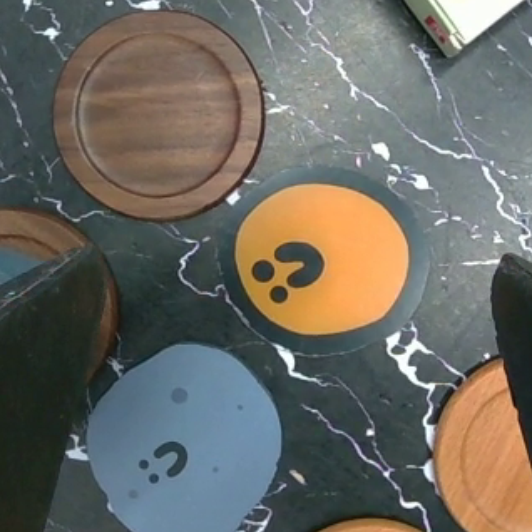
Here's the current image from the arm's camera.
**Compared to the small orange coaster at (484,472), is the blue-grey coaster at (186,430) more to the left or to the right in this photo?**
left

**The gripper's maximum opening is 20 cm. Is the blue-grey coaster at (186,430) too wide to go between the fingers? (yes/no)**
no

